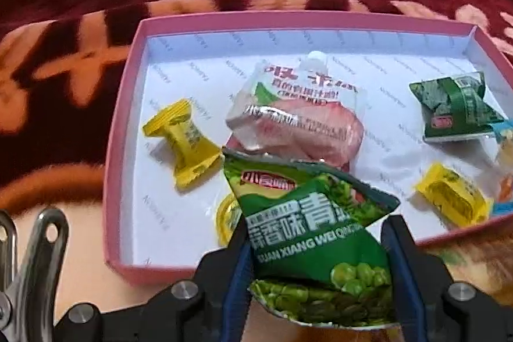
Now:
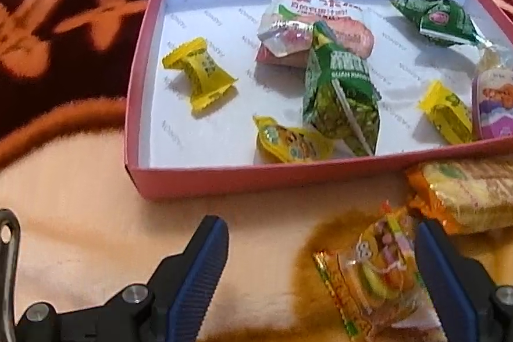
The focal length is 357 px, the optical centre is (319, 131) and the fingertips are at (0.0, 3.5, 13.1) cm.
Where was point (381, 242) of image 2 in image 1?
out of view
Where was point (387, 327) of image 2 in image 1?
out of view
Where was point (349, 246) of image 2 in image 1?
out of view
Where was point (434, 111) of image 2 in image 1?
[430, 191]
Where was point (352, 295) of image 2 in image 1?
out of view
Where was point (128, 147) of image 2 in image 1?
[108, 231]
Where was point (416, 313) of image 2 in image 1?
out of view
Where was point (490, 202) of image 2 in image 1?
[490, 288]
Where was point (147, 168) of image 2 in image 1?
[127, 259]
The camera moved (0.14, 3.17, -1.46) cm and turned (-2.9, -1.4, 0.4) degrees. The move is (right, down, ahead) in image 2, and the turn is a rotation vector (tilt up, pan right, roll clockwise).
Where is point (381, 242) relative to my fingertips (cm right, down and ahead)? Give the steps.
In image 1: out of view, so can't triangulate
Depth by eye ≈ 13.2 cm
Right of the camera ≈ 2.4 cm
Down from the camera ≈ 4.3 cm
From the fingertips = (right, down, depth) - fingertips = (2.4, 4.3, 13.2) - (0.0, 3.5, 13.1) = (2.4, 0.8, 0.1) cm
Between the fingers? maybe
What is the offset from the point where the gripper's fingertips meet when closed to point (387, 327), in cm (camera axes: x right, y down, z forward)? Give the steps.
In image 1: out of view, so can't triangulate
Depth by eye ≈ 13.3 cm
Right of the camera ≈ 2.9 cm
Down from the camera ≈ 8.3 cm
From the fingertips = (right, down, depth) - fingertips = (2.9, 8.3, 13.3) - (0.0, 3.5, 13.1) = (2.9, 4.8, 0.2) cm
Between the fingers? no
